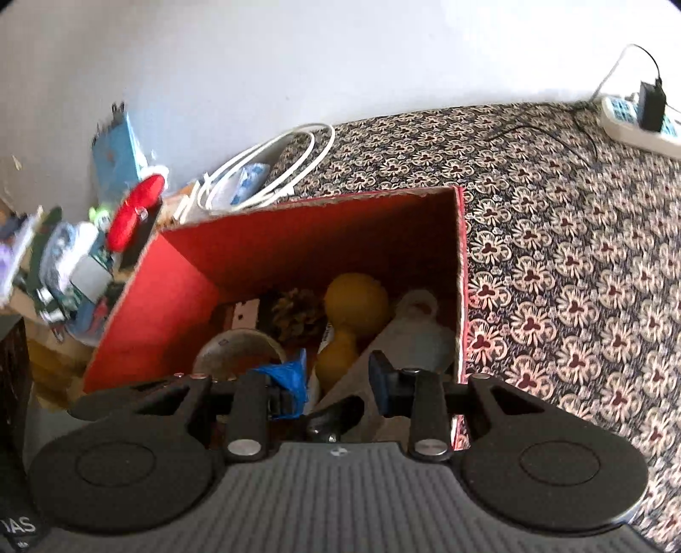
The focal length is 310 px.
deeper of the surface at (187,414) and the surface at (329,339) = surface at (329,339)
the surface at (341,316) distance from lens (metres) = 0.258
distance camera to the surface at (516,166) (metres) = 0.338
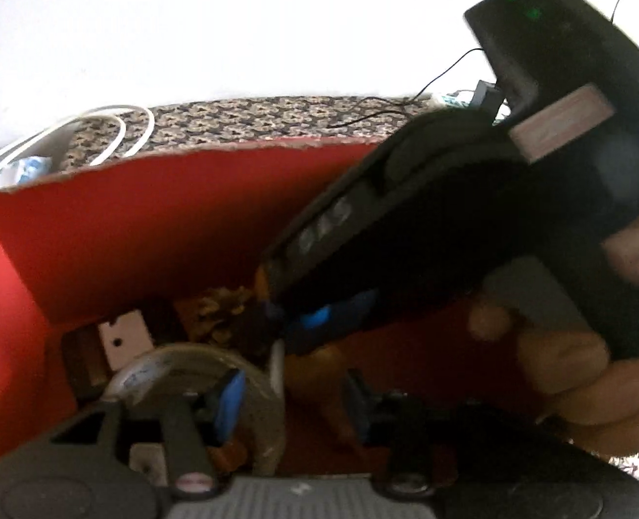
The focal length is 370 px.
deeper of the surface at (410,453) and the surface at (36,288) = surface at (36,288)
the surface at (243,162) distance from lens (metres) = 0.197
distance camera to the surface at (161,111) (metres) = 0.470
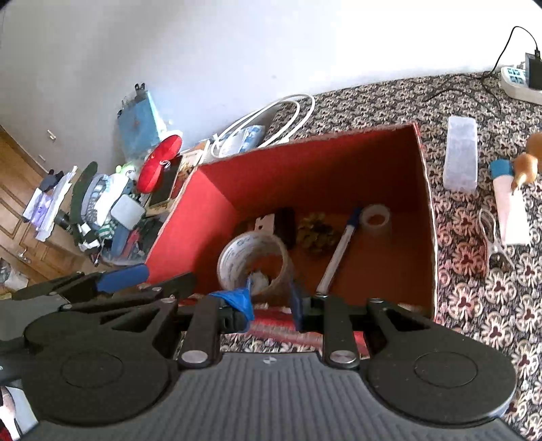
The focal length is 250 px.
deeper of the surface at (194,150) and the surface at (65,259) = surface at (65,259)
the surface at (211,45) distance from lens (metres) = 0.527
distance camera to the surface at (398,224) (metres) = 0.293
